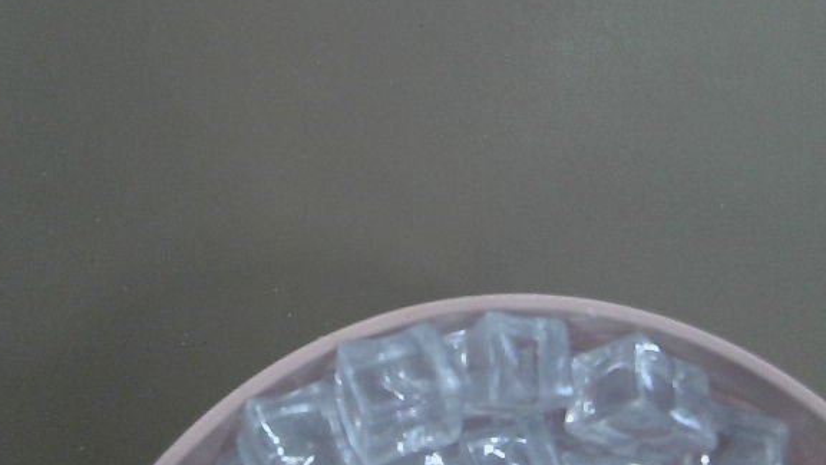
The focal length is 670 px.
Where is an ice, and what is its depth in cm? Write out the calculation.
Pixel: (397, 385)
Endpoints: (380, 338), (416, 451)
Apparent size = √((416 - 380)² + (451 - 338)²) = 119 px
Real size ≈ 2.6 cm
Distance = focal length · real size / apparent size = 670 · 2.6 / 119 = 14.6 cm
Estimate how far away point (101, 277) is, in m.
0.24
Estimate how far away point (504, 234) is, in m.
0.25
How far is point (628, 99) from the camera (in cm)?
26.8
